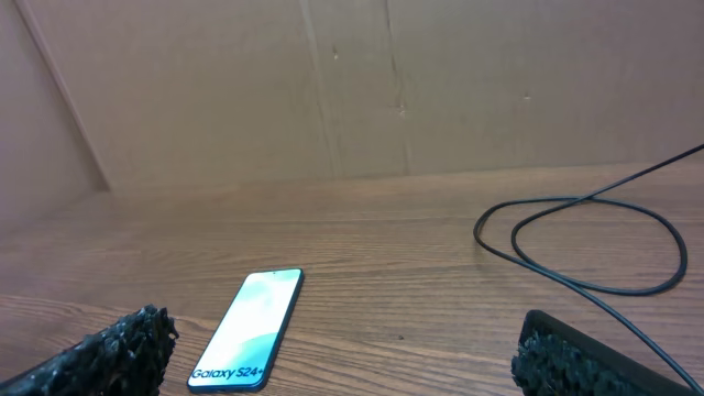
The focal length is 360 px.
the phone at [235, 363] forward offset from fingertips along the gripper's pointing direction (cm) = 15.9
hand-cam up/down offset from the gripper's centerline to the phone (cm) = down by 20.3
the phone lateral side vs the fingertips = left
